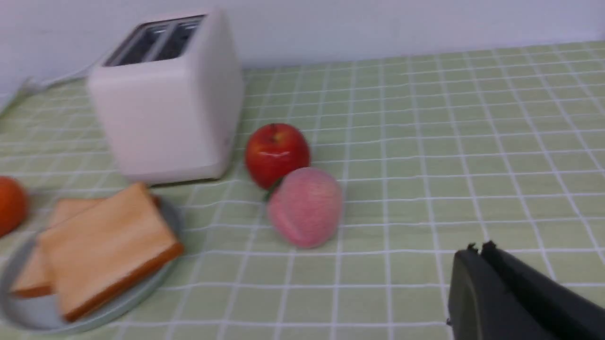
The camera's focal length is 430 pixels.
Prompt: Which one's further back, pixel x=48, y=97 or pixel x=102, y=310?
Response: pixel x=48, y=97

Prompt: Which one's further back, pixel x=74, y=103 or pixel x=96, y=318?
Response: pixel x=74, y=103

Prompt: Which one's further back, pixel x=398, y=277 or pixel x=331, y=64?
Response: pixel x=331, y=64

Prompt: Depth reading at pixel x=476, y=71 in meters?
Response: approximately 0.667 metres

